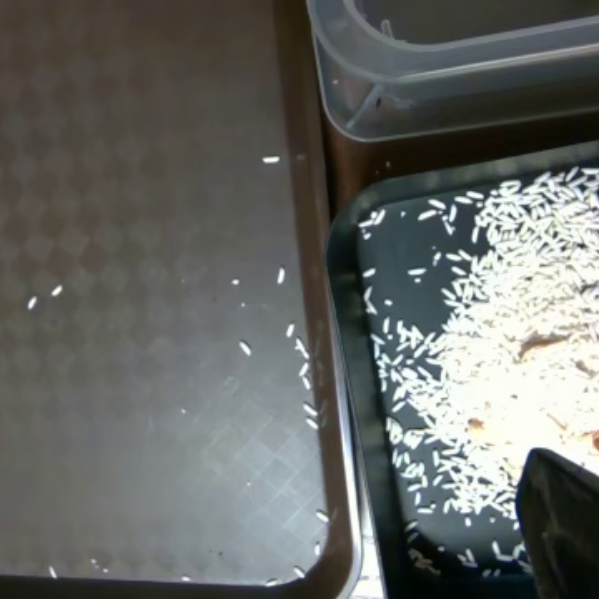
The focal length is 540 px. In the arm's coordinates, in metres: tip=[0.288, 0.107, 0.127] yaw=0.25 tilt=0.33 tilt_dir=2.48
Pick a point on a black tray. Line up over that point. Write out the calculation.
Black tray: pixel (403, 250)
Going straight down, the gripper lands at: (312, 327)
Gap right in the image ≈ 0.035 m
Gap up in the image ≈ 0.032 m
Image right, in the arm's axes = (cos(yaw), sin(yaw)) = (cos(0.25), sin(0.25)) = (0.969, 0.247)
Image up, in the arm's axes = (-sin(yaw), cos(yaw)) = (-0.247, 0.969)
Move = gap right * image right + gap up * image up = 0.035 * (0.969, 0.247) + 0.032 * (-0.247, 0.969) = (0.026, 0.040) m
Goal = tip + move = (0.288, 0.107) + (0.026, 0.040) = (0.314, 0.147) m
Distance to move = sqrt(0.026^2 + 0.040^2) = 0.048 m
Lined up already (within 0.02 m)? 0.048 >= 0.02, so no
